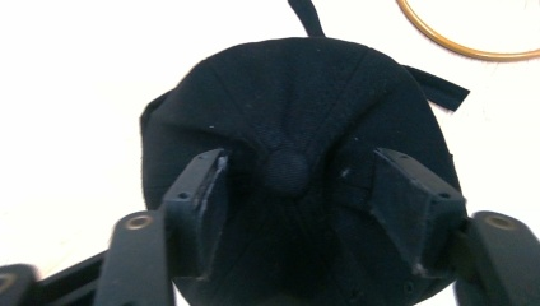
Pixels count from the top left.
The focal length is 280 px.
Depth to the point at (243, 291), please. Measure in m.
Approximately 0.103 m

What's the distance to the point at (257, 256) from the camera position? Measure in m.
Approximately 0.101 m

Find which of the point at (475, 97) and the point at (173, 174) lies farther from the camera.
The point at (475, 97)

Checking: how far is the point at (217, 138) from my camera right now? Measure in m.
Approximately 0.106 m

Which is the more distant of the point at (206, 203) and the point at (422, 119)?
The point at (422, 119)

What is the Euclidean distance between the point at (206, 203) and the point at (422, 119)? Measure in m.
Approximately 0.090 m

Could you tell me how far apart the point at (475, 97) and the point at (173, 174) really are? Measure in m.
Approximately 0.208 m

